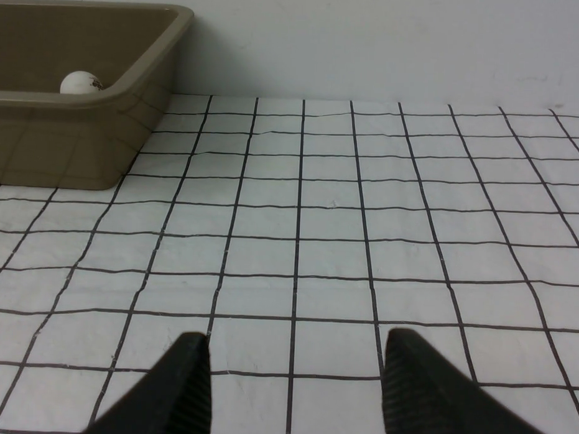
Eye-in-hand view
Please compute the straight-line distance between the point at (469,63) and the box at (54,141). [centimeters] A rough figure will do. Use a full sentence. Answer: The estimated distance from the box at (54,141) to the point at (469,63) is 38 centimeters.
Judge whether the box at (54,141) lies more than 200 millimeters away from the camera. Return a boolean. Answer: True
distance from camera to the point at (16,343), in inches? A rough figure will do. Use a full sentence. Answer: The estimated depth of the point at (16,343) from the camera is 12 inches.
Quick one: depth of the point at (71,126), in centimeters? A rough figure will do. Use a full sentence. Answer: The distance from the camera to the point at (71,126) is 39 centimeters.
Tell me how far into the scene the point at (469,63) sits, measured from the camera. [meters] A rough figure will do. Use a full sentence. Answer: The camera is separated from the point at (469,63) by 0.55 meters.
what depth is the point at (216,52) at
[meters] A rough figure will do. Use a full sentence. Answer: The distance from the camera to the point at (216,52) is 0.57 meters.
